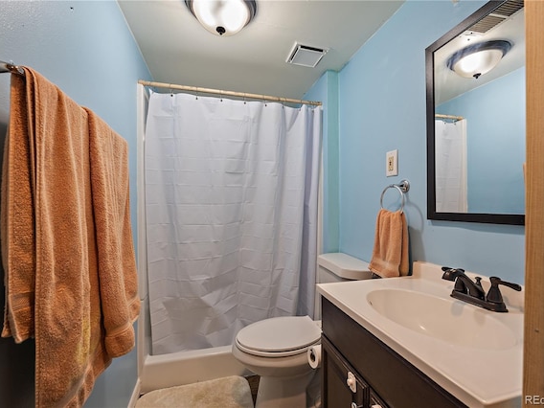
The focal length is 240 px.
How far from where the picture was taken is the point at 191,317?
64.9 inches

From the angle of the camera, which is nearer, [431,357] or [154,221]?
[431,357]

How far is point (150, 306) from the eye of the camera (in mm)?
1565

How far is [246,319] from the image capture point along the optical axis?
1.74 metres

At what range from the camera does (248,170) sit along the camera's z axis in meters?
1.72

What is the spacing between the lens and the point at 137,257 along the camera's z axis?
1.51 m

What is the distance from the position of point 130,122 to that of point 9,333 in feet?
4.00

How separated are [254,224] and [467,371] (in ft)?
4.61

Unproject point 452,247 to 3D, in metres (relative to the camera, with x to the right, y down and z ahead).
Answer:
(0.71, 0.17, 0.90)

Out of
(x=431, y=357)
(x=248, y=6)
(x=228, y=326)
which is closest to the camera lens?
(x=431, y=357)

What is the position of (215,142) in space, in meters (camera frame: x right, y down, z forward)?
(-0.38, -0.43, 1.65)

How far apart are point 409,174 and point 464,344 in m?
0.70

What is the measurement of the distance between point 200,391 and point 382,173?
5.70 ft

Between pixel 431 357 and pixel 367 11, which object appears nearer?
pixel 431 357

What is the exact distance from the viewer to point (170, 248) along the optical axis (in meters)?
1.60

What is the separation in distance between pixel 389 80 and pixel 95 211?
4.67 feet

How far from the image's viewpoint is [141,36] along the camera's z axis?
4.58ft

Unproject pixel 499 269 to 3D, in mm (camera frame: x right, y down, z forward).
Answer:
(740, 213, 737)

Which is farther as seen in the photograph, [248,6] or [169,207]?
[169,207]

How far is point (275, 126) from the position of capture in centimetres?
173

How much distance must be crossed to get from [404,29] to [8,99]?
1.51 metres

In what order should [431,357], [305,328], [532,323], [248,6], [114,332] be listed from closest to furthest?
[532,323], [431,357], [114,332], [248,6], [305,328]

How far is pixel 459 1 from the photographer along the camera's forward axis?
87cm
